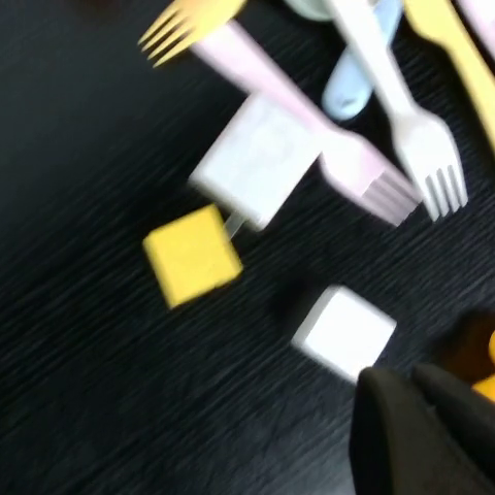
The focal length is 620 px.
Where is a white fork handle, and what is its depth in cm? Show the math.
Pixel: (354, 18)
Edges: (360, 60), (388, 46)
Size in the image = sqrt((388 - 360)^2 + (60 - 46)^2) = 31 px
Physical size ≈ 1.6 cm
Distance = focal length * physical size / size in the image = 620 * 1.6 / 31 = 32.0 cm
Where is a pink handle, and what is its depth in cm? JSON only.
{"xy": [228, 48], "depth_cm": 33.1}
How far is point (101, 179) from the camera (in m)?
0.330
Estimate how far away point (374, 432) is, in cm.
9.8
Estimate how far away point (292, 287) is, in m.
0.327
